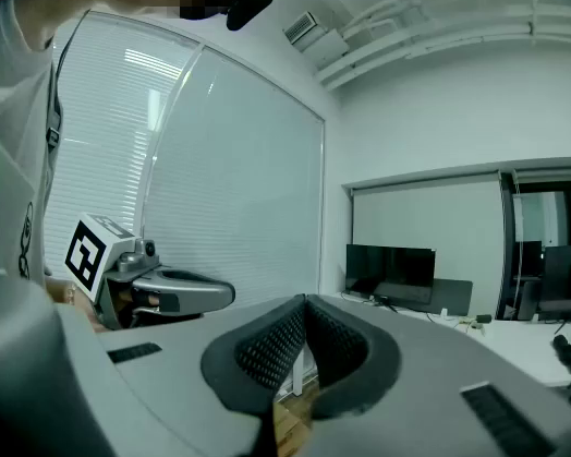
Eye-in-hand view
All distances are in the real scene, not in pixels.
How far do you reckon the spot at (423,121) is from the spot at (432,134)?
roughly 15.3 centimetres

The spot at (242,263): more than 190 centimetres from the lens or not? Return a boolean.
false

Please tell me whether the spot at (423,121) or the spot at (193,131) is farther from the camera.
Probably the spot at (423,121).

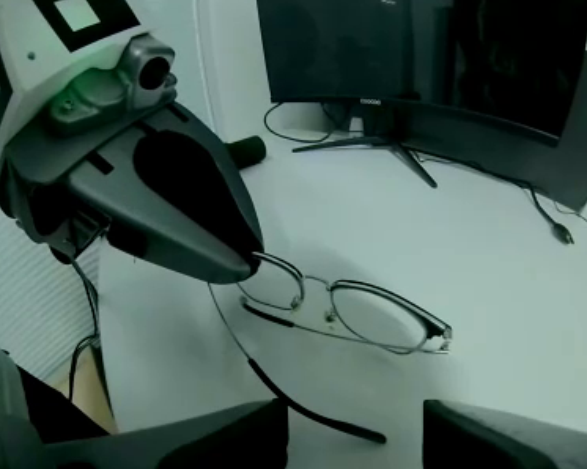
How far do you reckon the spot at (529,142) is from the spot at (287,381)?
roughly 49.6 centimetres

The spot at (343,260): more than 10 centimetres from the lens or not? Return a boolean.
true

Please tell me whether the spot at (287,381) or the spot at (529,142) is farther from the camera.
Probably the spot at (529,142).

